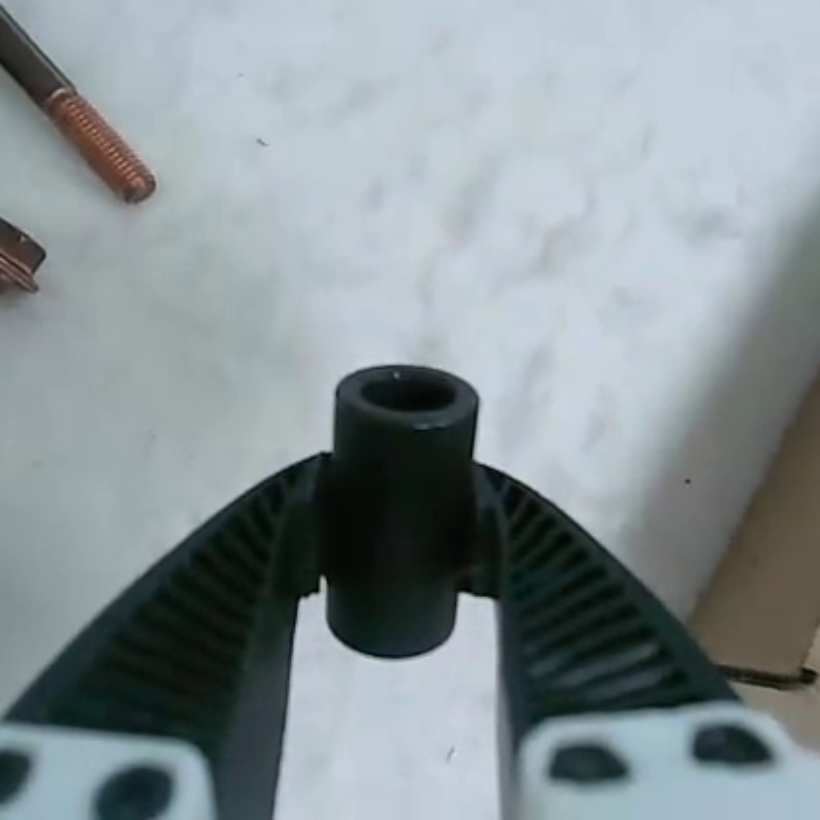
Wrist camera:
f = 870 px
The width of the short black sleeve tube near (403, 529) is 1 in.
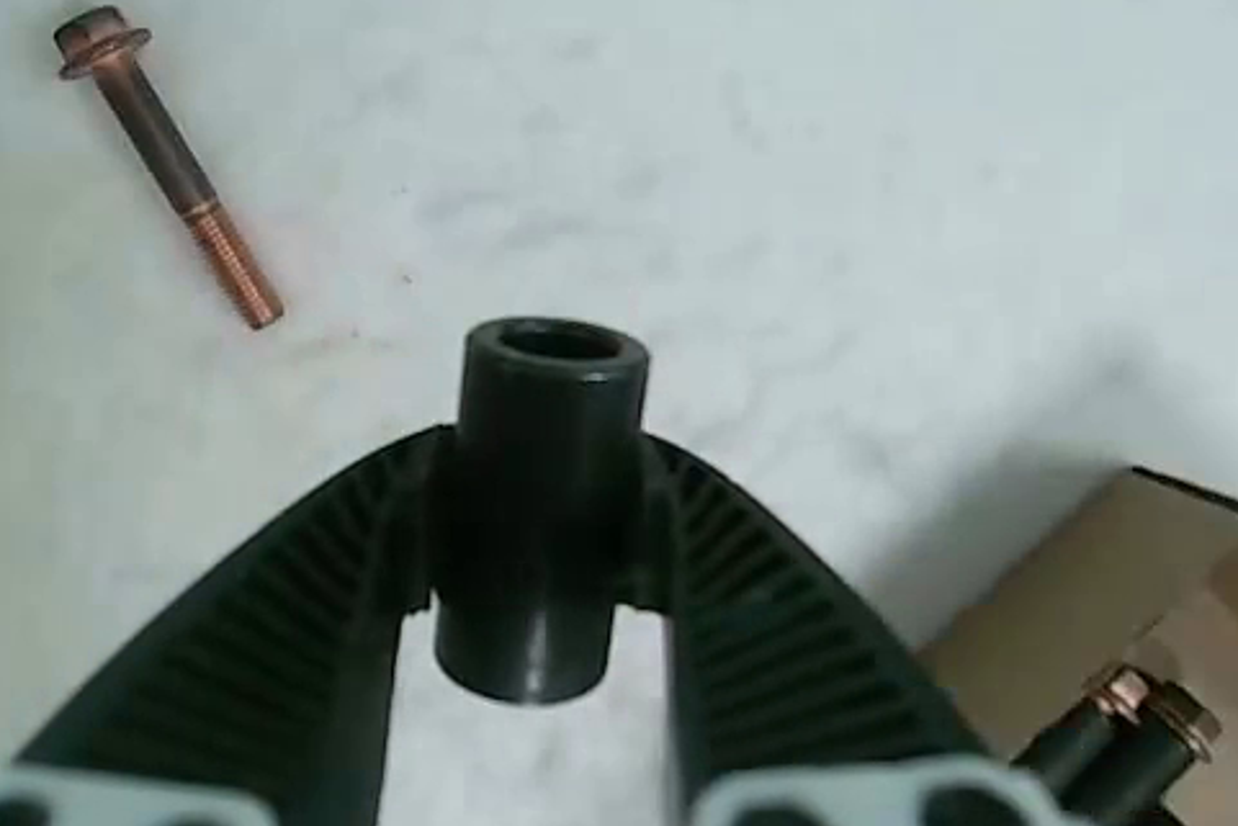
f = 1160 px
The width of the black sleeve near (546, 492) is 1 in.
